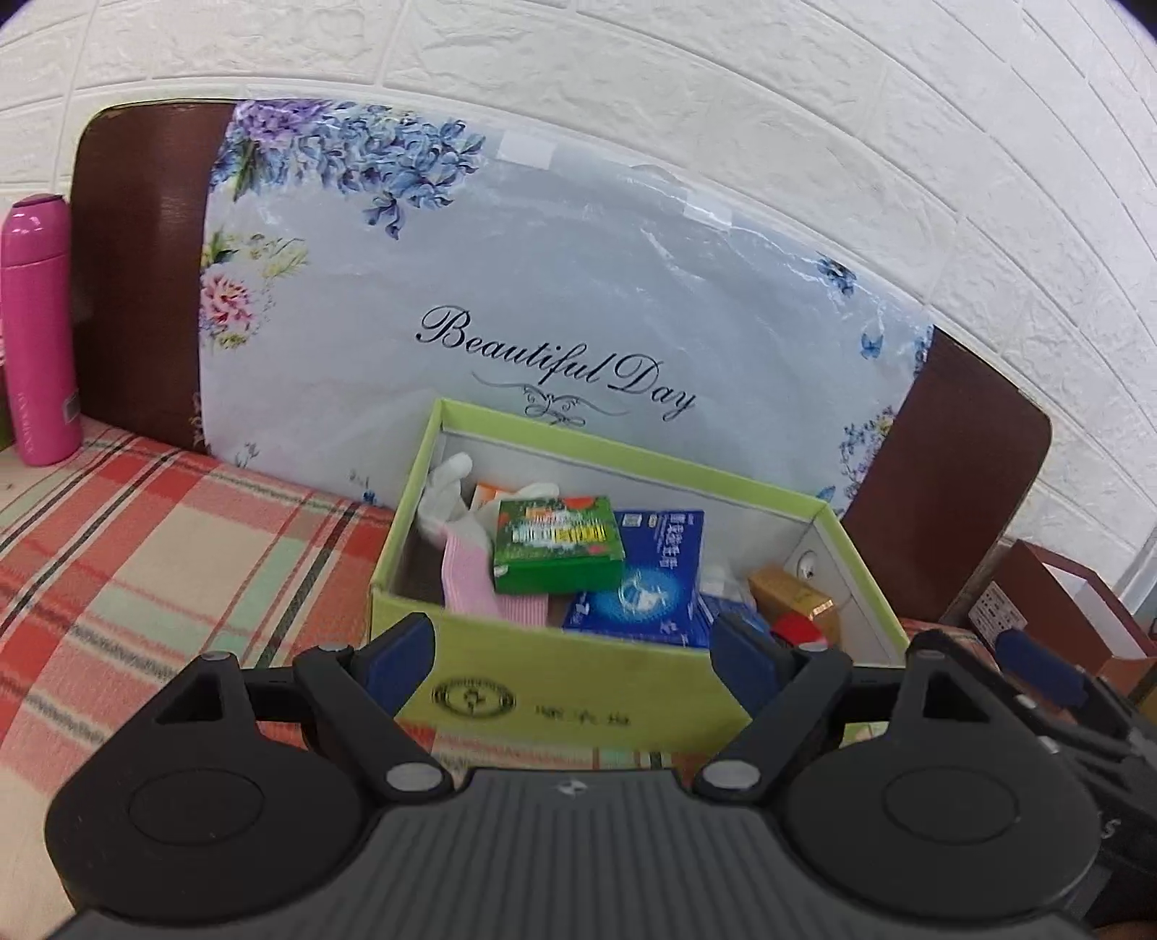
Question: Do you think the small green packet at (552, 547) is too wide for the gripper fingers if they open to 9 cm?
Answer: No

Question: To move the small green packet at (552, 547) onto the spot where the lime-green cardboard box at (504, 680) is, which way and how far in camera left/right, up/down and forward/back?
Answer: 2 cm to the left / 5 cm down / 4 cm back

